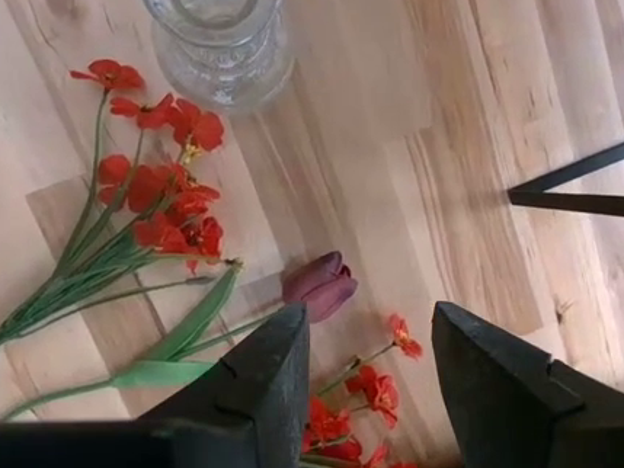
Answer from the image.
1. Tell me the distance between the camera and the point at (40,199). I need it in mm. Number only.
294
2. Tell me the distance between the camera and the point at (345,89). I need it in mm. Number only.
308
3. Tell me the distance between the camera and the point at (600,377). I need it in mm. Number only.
360
